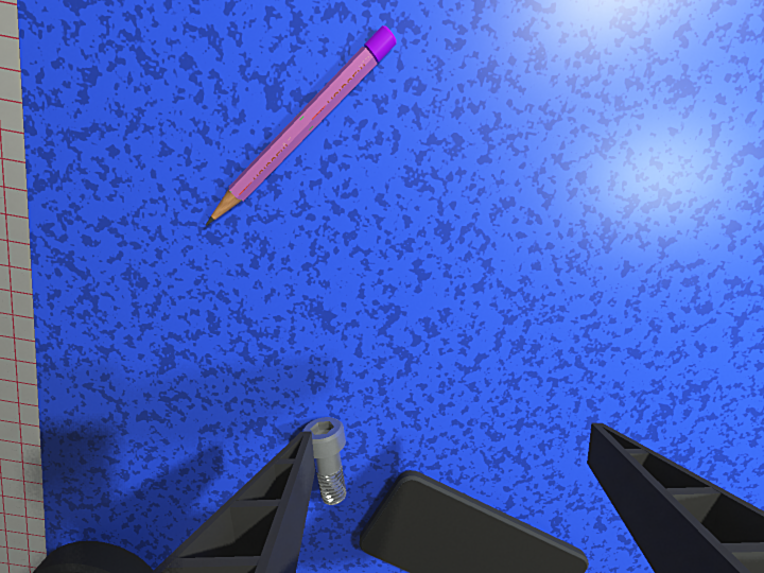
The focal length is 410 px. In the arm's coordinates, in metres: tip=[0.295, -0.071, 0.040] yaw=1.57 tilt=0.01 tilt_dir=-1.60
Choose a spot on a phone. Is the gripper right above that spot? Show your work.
Phone: at (458, 534)
Going straight down, the gripper lands at: (424, 333)
Offset right in the image ≈ 0.021 m
Offset up in the image ≈ -0.136 m
Image right, in the arm's axes = (cos(yaw), sin(yaw)) = (cos(1.57), sin(1.57)) = (0.001, 1.000)
Image up, in the arm's axes = (-sin(yaw), cos(yaw)) = (-1.000, 0.001)
Move = offset right × image right + offset up × image up = 0.021 × (0.001, 1.000) + (-0.136) × (-1.000, 0.001) = (0.136, 0.021) m
Target = tip + move = (0.295, -0.071) + (0.136, 0.021) = (0.431, -0.050) m
Distance to move = √(0.136² + 0.021²) = 0.138 m
Lined up (within 0.02 m)? 0.138 ≥ 0.02, so no
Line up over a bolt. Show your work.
Bolt: at (328, 457)
Going straight down, the gripper lands at: (424, 333)
Offset right in the image ≈ -0.058 m
Offset up in the image ≈ -0.067 m
Image right, in the arm's axes = (cos(yaw), sin(yaw)) = (cos(1.57), sin(1.57)) = (0.001, 1.000)
Image up, in the arm's axes = (-sin(yaw), cos(yaw)) = (-1.000, 0.001)
Move = offset right × image right + offset up × image up = -0.058 × (0.001, 1.000) + (-0.067) × (-1.000, 0.001) = (0.067, -0.058) m
Target = tip + move = (0.295, -0.071) + (0.067, -0.058) = (0.362, -0.129) m
Distance to move = √(0.067² + (-0.058)²) = 0.089 m
Already lined up (within 0.02 m)? 0.089 ≥ 0.02, so no
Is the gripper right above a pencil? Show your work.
Pencil: at (307, 119)
Going straight down, the gripper lands at: (424, 333)
Offset right in the image ≈ -0.057 m
Offset up in the image ≈ 0.117 m
Image right, in the arm's axes = (cos(yaw), sin(yaw)) = (cos(1.57), sin(1.57)) = (0.001, 1.000)
Image up, in the arm's axes = (-sin(yaw), cos(yaw)) = (-1.000, 0.001)
Move = offset right × image right + offset up × image up = -0.057 × (0.001, 1.000) + 0.117 × (-1.000, 0.001) = (-0.117, -0.057) m
Target = tip + move = (0.295, -0.071) + (-0.117, -0.057) = (0.178, -0.128) m
Distance to move = √((-0.117)² + (-0.057)²) = 0.130 m
Lined up (within 0.02 m)? 0.130 ≥ 0.02, so no
